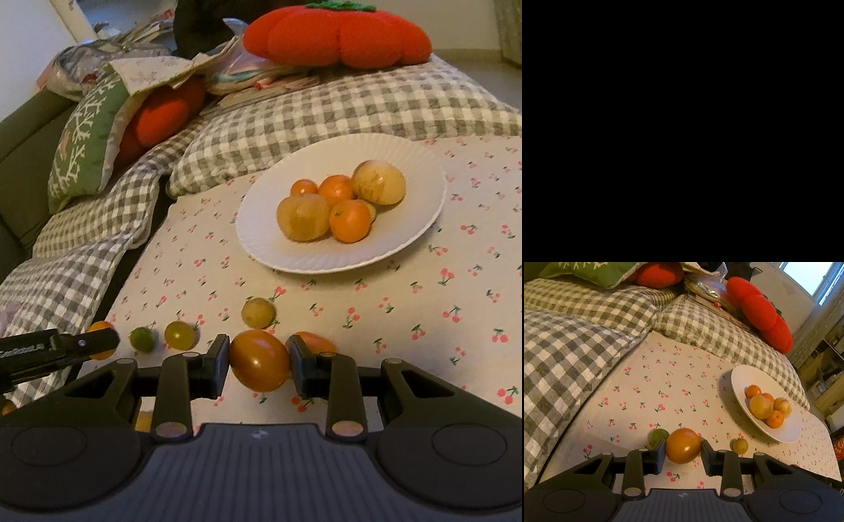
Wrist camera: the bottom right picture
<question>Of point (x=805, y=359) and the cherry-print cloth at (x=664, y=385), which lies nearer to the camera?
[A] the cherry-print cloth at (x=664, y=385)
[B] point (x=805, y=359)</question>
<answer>A</answer>
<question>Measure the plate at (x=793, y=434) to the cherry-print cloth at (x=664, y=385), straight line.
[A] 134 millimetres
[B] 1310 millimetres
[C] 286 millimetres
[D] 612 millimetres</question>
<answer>C</answer>
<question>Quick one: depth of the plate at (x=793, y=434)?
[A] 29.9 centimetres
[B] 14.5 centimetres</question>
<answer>A</answer>
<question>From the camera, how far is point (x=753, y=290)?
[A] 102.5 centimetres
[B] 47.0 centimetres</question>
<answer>B</answer>
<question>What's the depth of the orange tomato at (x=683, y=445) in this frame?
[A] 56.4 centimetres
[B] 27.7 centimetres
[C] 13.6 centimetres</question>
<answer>C</answer>
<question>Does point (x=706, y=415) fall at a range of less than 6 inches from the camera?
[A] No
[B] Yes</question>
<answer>A</answer>
